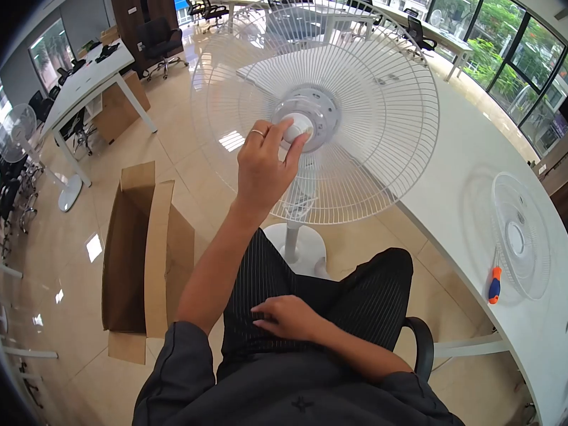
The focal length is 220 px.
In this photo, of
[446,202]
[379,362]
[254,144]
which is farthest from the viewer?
[446,202]

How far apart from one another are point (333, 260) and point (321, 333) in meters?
0.915

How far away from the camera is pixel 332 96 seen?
1.097ft

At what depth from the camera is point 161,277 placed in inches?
25.57

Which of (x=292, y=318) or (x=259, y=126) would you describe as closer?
(x=259, y=126)

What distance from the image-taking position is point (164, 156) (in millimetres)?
1628

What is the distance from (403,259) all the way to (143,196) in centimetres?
107.1

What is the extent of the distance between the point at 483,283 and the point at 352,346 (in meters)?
0.398

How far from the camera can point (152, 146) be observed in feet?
5.585

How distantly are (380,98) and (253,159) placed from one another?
0.240m

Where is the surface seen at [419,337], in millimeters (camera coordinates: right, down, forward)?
(349, 330, 420)

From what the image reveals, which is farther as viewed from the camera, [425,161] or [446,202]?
[446,202]

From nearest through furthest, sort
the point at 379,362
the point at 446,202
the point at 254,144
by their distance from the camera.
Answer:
the point at 254,144 < the point at 379,362 < the point at 446,202

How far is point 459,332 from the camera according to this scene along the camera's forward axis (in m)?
0.957

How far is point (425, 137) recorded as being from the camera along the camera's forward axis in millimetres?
292

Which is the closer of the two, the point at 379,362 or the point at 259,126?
the point at 259,126

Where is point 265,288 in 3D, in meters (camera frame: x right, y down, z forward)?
(-0.051, 0.202, 0.561)

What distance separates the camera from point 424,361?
0.368m

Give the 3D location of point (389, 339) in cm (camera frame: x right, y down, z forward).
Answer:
(26.0, 32.0, 43.3)

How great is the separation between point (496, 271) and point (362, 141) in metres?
0.521

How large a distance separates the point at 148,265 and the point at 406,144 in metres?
0.850

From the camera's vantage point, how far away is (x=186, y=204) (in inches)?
56.19

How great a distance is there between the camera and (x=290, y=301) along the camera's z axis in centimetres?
37.9
